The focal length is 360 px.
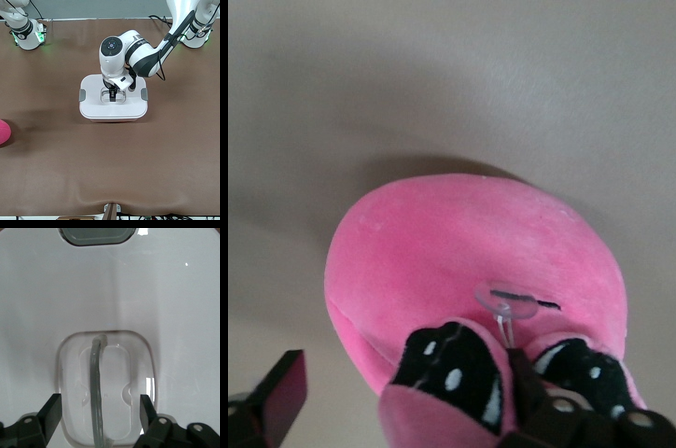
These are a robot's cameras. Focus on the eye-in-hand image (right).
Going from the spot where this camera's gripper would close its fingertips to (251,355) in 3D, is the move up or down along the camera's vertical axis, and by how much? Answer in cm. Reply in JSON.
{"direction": "down", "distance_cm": 6.1}

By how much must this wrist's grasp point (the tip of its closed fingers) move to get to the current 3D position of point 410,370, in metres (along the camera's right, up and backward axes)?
(0.006, 0.006, 0.030)

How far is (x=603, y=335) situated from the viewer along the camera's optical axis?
18.6 cm

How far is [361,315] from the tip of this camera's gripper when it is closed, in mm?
44

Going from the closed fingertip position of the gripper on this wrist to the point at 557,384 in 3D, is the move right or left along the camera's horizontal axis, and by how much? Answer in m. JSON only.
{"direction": "right", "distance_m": 0.065}

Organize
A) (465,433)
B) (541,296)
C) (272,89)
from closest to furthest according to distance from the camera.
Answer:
(465,433) < (541,296) < (272,89)

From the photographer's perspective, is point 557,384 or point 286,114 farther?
point 286,114

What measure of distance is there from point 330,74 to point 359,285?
143 millimetres

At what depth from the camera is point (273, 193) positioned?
10.44 inches

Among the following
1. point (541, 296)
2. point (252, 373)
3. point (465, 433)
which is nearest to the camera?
point (465, 433)

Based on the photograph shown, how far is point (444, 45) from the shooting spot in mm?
232

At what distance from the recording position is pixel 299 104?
0.243 metres

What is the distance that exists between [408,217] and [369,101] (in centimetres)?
9.5

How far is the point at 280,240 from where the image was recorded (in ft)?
0.916

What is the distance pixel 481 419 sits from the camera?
0.381 ft

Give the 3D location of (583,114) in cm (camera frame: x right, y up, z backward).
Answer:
(8.9, 7.3, -24.8)

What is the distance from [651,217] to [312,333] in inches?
11.47

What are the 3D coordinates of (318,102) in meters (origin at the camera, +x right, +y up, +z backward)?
(-0.091, 0.084, -0.242)

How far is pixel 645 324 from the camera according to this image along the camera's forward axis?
1.018 ft

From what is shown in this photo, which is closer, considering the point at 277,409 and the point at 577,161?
the point at 277,409

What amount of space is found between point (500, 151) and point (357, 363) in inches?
6.58

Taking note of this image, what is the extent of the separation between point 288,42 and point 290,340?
9.60 inches

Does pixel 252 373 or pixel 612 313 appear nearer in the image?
pixel 612 313

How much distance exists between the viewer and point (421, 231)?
7.80 inches

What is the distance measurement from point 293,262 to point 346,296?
4.40 inches

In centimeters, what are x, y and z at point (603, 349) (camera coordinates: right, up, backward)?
(6.9, -5.7, -16.8)

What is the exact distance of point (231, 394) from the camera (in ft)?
1.107
